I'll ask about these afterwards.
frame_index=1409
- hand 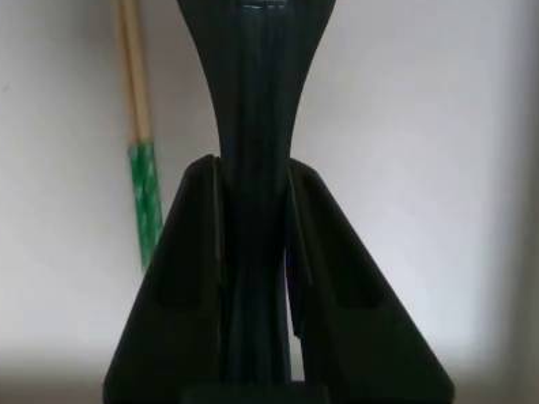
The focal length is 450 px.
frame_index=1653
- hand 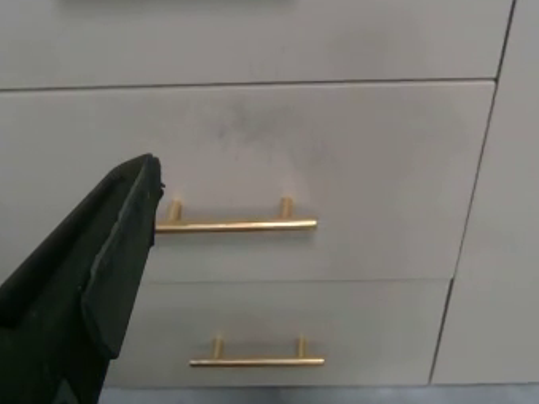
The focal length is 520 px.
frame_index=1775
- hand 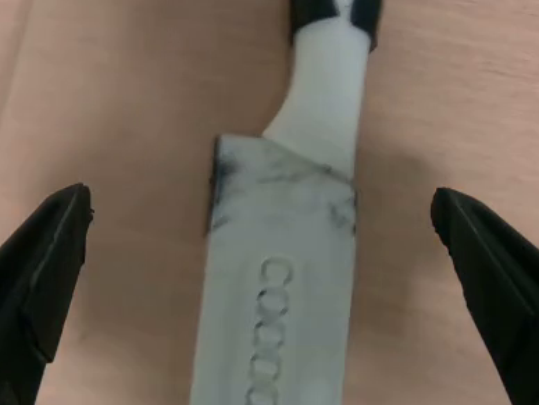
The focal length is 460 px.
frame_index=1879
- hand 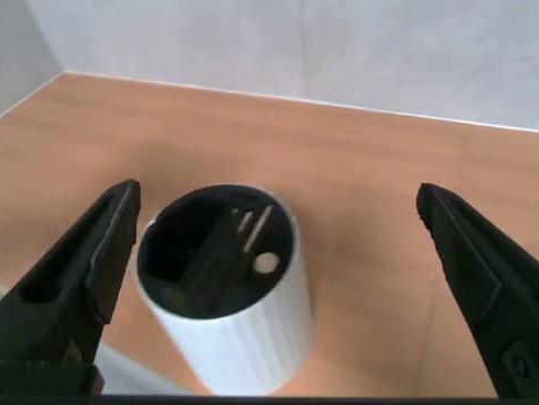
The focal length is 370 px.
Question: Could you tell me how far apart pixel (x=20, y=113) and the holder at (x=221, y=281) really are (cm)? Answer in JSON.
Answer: {"result_cm": 98.1}

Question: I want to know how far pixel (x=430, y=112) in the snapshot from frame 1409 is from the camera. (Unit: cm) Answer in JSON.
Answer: {"result_cm": 23.5}

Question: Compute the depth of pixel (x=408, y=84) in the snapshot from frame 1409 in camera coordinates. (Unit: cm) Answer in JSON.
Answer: {"result_cm": 22.8}

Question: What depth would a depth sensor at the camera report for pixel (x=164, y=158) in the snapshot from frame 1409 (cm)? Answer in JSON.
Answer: {"result_cm": 22.9}

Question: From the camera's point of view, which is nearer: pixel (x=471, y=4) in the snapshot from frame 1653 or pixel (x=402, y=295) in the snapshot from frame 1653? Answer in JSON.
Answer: {"result": "pixel (x=471, y=4) in the snapshot from frame 1653"}

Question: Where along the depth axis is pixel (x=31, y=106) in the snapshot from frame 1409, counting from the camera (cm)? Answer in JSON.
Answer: {"result_cm": 20.5}

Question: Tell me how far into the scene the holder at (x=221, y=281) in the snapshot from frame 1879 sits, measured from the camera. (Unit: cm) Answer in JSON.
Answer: {"result_cm": 29.4}

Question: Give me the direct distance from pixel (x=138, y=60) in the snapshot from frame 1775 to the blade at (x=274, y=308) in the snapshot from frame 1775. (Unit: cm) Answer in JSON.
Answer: {"result_cm": 9.2}

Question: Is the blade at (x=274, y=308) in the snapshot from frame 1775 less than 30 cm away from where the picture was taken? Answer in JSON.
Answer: {"result": true}

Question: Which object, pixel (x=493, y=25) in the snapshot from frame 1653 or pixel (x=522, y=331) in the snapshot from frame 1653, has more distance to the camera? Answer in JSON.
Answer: {"result": "pixel (x=522, y=331) in the snapshot from frame 1653"}

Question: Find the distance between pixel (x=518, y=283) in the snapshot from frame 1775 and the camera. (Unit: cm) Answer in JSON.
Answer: {"result_cm": 9.5}

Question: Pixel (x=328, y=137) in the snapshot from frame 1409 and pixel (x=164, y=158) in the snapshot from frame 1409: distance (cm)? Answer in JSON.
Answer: {"result_cm": 8.5}

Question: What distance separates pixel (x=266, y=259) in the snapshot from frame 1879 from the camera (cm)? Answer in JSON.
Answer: {"result_cm": 31.6}

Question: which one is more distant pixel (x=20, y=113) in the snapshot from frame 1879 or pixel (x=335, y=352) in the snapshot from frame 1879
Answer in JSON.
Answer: {"result": "pixel (x=20, y=113) in the snapshot from frame 1879"}

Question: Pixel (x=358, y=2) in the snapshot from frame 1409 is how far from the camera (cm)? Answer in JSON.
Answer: {"result_cm": 21.2}

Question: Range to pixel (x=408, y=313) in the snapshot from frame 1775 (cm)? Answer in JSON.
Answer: {"result_cm": 14.8}

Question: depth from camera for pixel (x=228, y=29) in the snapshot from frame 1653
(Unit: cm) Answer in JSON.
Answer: {"result_cm": 31.1}

